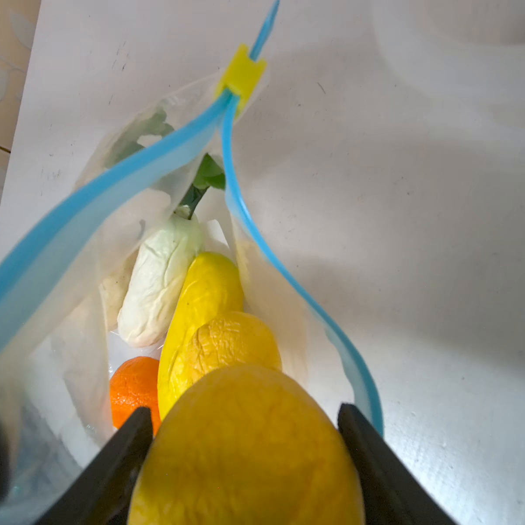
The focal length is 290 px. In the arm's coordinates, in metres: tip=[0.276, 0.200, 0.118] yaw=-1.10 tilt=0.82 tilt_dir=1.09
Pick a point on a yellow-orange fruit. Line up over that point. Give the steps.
Yellow-orange fruit: at (246, 458)
Spot straight below the gripper: (241, 422)
Error right in the picture ≈ 0.015 m
Error up in the picture ≈ 0.001 m
Picture right, in the arm's axes = (cos(yaw), sin(yaw)) = (cos(-1.10), sin(-1.10)) = (0.454, -0.891)
Picture up, in the arm's axes = (-sin(yaw), cos(yaw)) = (0.891, 0.454)
Move = error right × picture right + error up × picture up = 0.015 × (0.454, -0.891) + 0.001 × (0.891, 0.454) = (0.008, -0.013) m
New position = tip + move = (0.276, 0.200) + (0.008, -0.013) = (0.284, 0.187) m
Distance to move = √(0.008² + (-0.013)²) = 0.015 m
Lined up before moving (within 0.02 m)? 0.015 < 0.02, so yes
